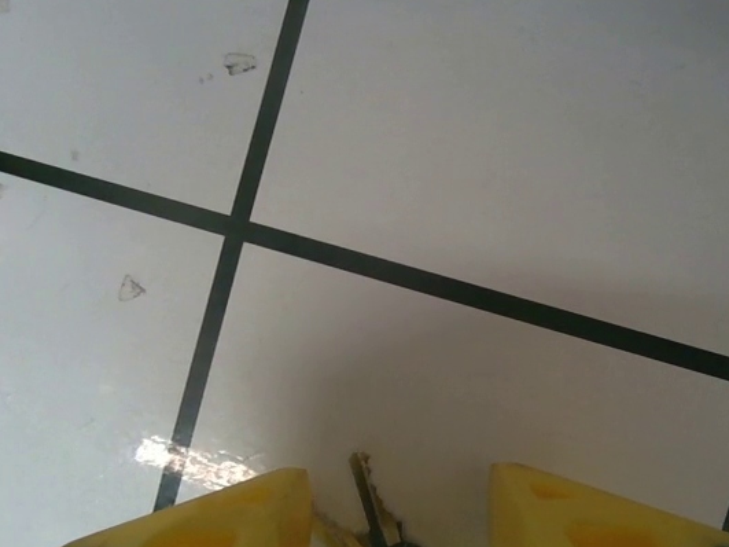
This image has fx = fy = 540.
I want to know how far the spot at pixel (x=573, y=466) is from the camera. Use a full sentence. The spot at pixel (x=573, y=466) appears at a camera distance of 9.3 cm.
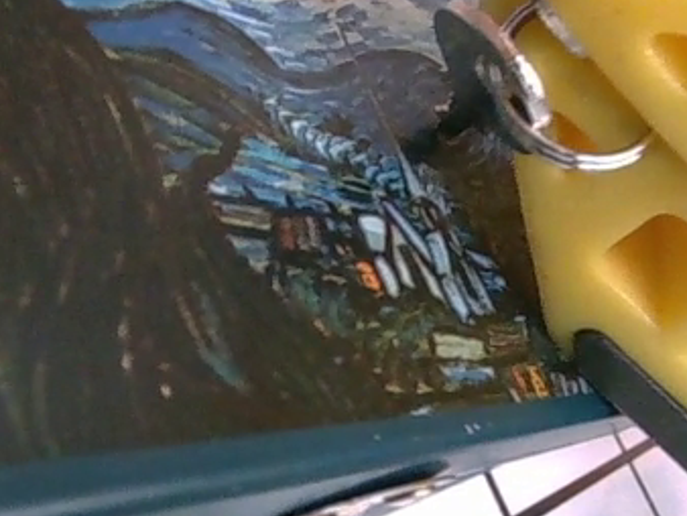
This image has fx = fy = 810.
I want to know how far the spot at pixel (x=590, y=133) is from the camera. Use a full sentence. The spot at pixel (x=590, y=133) appears at a camera distance of 6.9 cm.
